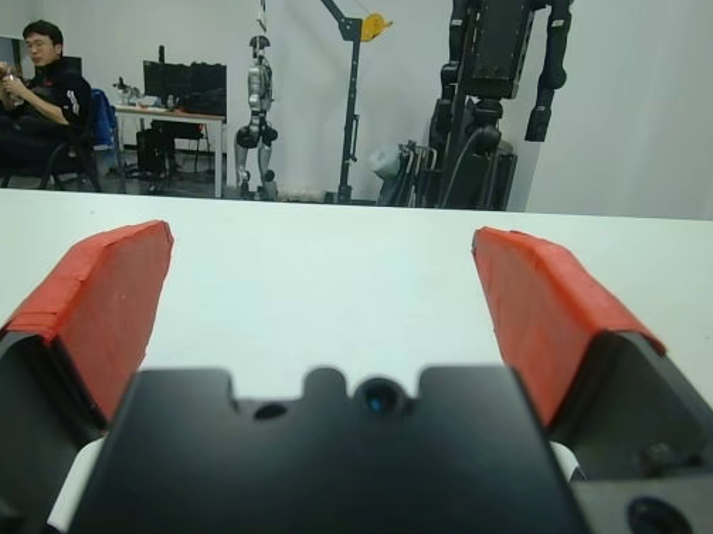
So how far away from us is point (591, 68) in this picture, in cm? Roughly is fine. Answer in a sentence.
The camera sees point (591, 68) at a depth of 257 cm.

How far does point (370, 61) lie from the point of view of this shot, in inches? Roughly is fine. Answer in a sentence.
Point (370, 61) lies at roughly 114 in from the camera.

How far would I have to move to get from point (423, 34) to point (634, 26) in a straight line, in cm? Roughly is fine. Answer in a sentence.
The direct distance between point (423, 34) and point (634, 26) works out to 119 cm.

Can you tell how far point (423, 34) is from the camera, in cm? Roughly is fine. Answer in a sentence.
The distance between the lens and point (423, 34) is 284 cm.

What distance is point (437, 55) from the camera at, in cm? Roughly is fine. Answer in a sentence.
Point (437, 55) is at a depth of 289 cm.

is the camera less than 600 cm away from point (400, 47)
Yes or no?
Yes.

